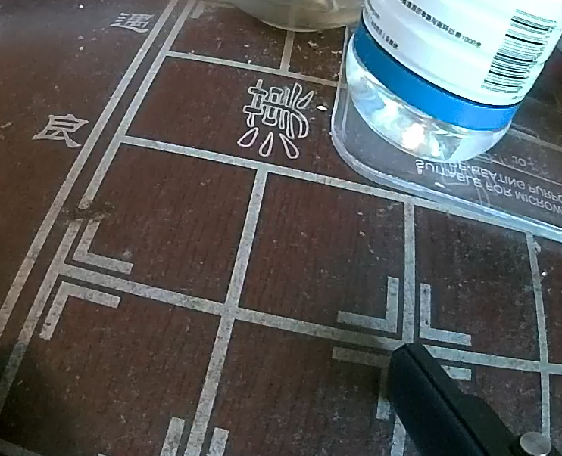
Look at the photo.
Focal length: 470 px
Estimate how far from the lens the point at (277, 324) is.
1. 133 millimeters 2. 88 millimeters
1
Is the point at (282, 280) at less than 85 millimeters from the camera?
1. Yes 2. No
2
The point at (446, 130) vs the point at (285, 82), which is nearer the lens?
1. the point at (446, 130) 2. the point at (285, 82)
1
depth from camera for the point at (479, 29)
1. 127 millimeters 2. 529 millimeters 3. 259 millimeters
1
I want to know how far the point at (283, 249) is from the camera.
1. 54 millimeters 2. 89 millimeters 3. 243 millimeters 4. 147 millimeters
4
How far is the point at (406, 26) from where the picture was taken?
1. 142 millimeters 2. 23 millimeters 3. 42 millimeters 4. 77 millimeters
1
